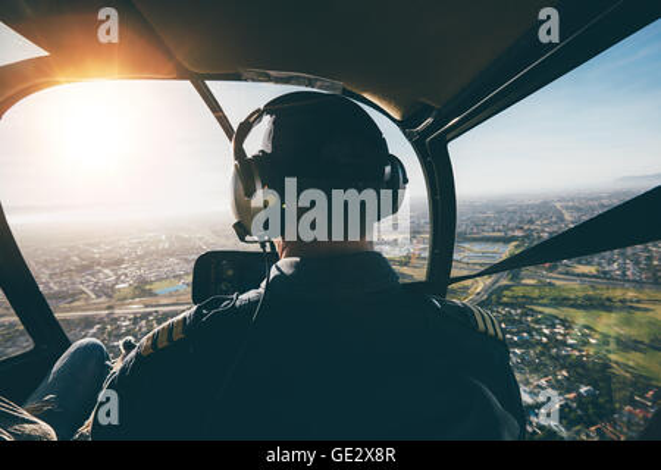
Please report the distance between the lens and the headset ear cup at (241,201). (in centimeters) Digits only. 40.3
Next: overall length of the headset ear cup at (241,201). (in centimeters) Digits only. 8.6
